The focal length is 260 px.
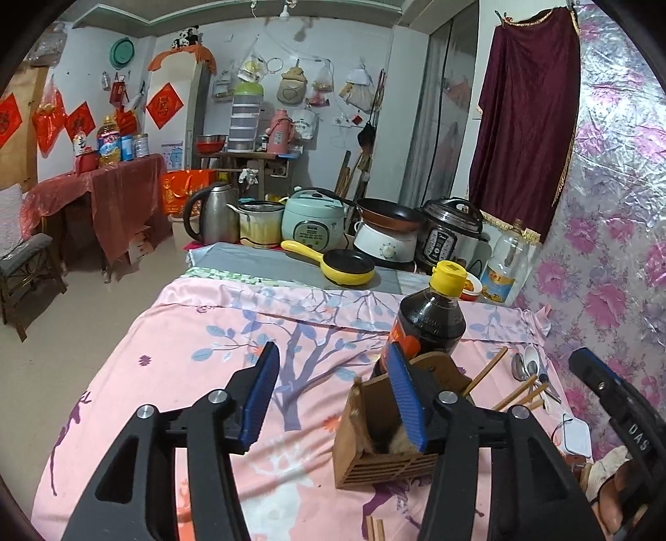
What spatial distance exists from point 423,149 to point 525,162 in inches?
59.03

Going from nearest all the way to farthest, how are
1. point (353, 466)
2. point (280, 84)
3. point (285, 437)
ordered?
point (353, 466), point (285, 437), point (280, 84)

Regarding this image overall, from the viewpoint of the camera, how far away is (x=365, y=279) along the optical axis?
682mm

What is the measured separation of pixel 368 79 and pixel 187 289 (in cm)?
224.8

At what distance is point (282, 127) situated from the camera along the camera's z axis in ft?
5.458

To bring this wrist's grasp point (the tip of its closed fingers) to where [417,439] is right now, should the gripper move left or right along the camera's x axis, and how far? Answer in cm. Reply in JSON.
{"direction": "right", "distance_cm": 2.6}

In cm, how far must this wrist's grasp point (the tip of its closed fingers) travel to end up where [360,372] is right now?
32.1

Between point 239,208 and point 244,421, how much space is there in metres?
0.860

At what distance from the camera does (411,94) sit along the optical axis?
65.03 inches

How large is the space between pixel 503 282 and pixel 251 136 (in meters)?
1.946

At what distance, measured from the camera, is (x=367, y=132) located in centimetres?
196.2

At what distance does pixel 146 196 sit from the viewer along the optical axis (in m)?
1.389

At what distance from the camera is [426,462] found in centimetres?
22.6

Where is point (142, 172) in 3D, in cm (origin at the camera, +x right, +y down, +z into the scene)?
(-131.9, -76.3, 126.9)

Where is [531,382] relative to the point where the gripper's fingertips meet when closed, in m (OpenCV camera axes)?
(0.193, 0.062, 0.051)

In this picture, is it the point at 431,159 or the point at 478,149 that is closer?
the point at 478,149

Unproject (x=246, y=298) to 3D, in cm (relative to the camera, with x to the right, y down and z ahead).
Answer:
(-19.0, 3.3, 53.1)

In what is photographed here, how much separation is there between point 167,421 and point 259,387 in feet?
0.121

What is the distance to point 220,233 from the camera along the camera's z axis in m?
0.830

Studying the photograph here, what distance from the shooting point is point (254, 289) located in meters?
0.564

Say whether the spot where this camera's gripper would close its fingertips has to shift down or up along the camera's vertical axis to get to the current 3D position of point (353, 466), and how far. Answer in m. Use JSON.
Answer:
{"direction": "down", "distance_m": 0.145}

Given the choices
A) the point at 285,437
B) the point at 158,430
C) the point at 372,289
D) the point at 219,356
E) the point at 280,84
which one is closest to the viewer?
the point at 158,430

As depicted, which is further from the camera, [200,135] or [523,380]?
[200,135]

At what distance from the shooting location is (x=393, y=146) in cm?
191.5

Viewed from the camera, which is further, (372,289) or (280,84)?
(280,84)

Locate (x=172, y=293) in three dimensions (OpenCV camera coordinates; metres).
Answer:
(-0.377, 0.023, 0.510)

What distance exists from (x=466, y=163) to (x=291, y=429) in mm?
1274
